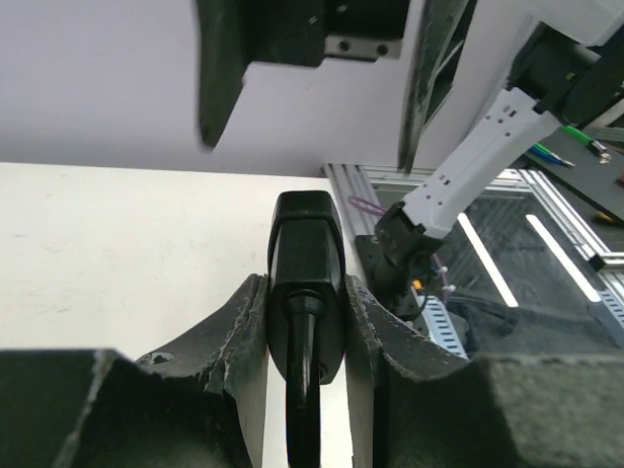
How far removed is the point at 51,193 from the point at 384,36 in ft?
2.009

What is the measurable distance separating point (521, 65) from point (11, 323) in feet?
2.175

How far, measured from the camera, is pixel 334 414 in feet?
1.565

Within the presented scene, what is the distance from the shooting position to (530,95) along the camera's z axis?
434 mm

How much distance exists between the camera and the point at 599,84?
0.393 metres

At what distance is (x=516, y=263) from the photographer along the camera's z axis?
0.743 m

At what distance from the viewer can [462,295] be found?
0.659m

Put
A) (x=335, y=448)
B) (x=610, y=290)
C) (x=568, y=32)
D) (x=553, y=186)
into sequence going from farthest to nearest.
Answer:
(x=553, y=186), (x=610, y=290), (x=335, y=448), (x=568, y=32)

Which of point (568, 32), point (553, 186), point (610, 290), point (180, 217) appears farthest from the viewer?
point (553, 186)

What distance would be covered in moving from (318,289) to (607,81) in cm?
43.0

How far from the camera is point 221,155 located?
77.1 centimetres

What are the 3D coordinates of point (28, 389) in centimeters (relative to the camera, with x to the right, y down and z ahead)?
(-2.3, 1.3, 3.2)

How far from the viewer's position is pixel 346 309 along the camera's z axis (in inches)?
4.18

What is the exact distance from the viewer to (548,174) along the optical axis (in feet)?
3.411

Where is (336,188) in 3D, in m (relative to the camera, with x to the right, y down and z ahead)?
(0.049, -0.088, 0.782)

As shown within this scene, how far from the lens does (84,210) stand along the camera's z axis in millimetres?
611

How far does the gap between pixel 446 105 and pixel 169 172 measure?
1.777ft

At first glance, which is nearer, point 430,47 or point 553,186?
point 430,47

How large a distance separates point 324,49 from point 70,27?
0.543 m

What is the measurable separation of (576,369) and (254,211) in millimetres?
669

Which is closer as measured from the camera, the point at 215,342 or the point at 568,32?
the point at 215,342

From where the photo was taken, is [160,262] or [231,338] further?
[160,262]

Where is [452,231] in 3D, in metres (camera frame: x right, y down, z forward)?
(0.271, -0.005, 0.769)
